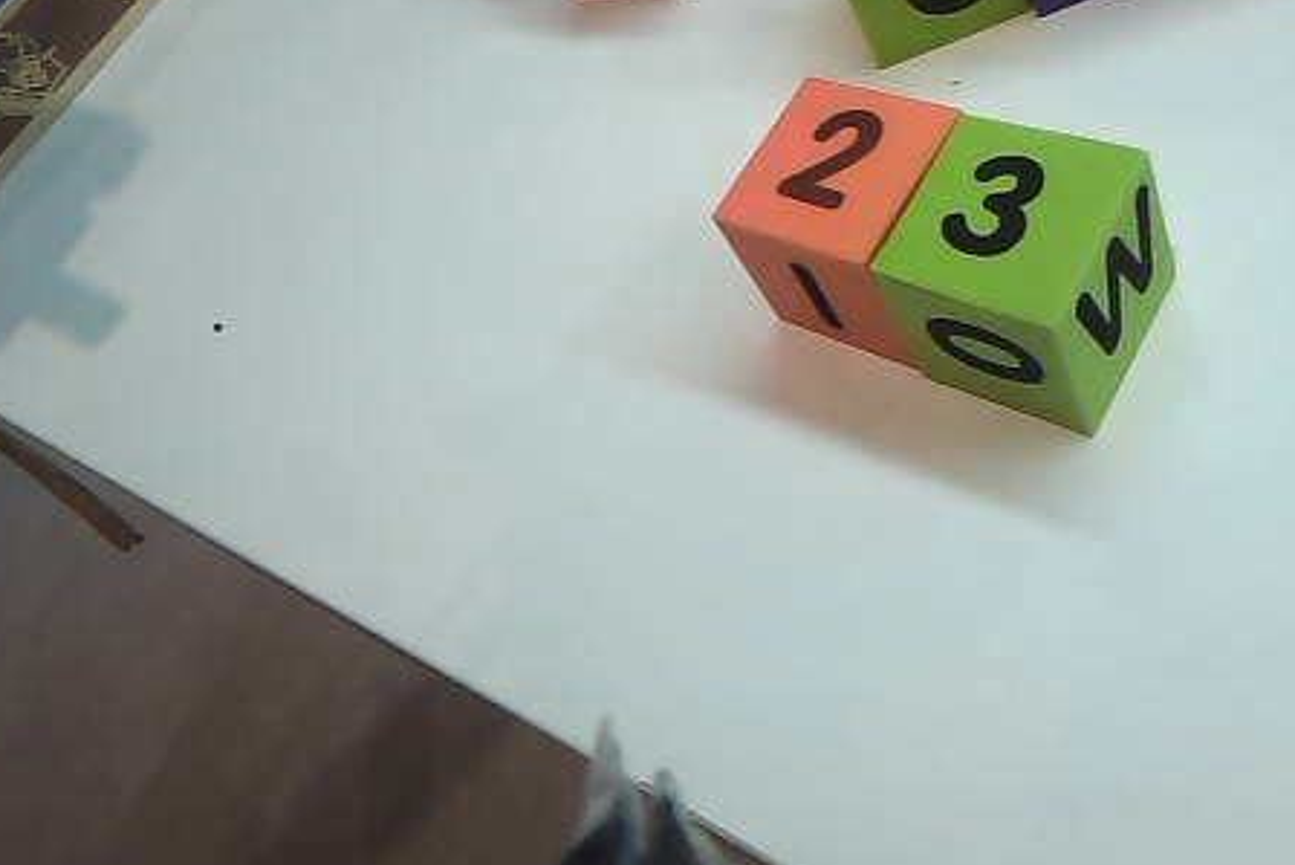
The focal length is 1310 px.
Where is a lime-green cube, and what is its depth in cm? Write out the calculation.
Location: (1024, 267)
Endpoints: (967, 388), (1085, 139)
Span in pixels = √((1085 - 967)² + (388 - 139)²) = 276 px
Real span ≈ 6.8 cm
Distance from the camera = focal length · real span / span in pixels = 1310 · 6.8 / 276 = 32.3 cm
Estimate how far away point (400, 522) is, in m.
0.39
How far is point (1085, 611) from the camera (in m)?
0.30
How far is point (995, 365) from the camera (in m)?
0.32
